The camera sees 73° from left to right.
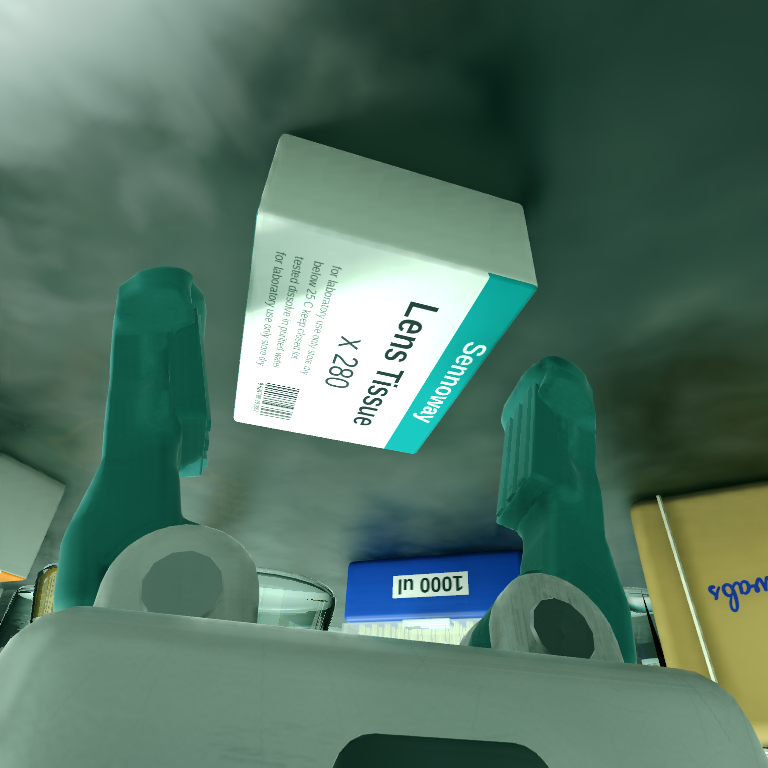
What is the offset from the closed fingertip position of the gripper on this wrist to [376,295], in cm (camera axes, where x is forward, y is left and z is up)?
(-0.9, -0.2, 1.2)

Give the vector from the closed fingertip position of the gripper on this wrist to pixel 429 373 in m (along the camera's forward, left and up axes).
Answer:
(0.013, -0.016, -0.005)

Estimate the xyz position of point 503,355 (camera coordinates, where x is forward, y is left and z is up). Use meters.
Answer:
(0.176, -0.040, 0.010)

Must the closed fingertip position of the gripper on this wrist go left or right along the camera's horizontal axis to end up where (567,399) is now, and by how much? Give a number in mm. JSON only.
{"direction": "right", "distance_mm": 44}

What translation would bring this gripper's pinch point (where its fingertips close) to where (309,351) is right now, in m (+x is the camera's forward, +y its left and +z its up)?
(0.008, 0.015, 0.000)

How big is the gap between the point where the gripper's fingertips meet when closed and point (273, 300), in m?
0.024

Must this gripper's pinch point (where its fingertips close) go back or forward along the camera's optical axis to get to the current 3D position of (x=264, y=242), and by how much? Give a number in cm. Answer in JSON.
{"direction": "back", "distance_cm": 1.9}

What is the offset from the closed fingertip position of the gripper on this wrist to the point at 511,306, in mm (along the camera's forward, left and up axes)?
(-8, -32, 9)

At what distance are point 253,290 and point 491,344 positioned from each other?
2.24 inches

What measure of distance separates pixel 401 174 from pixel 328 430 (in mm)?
79

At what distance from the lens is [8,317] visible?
17.1 centimetres

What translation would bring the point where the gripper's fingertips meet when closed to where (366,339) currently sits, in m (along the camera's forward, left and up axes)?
(0.004, 0.000, 0.003)

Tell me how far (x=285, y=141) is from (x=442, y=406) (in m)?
0.079

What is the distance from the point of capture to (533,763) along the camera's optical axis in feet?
0.142

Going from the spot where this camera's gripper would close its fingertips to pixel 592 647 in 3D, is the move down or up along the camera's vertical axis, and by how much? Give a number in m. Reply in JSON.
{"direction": "down", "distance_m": 0.043}

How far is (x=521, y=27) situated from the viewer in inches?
3.85

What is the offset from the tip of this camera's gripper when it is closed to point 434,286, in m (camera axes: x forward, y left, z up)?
(-0.011, -0.015, 0.013)

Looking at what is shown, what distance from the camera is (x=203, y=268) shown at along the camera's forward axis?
0.150 m

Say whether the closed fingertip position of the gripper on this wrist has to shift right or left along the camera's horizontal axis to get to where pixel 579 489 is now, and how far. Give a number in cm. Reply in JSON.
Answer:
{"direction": "right", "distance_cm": 4.0}

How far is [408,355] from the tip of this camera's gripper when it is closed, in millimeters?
13
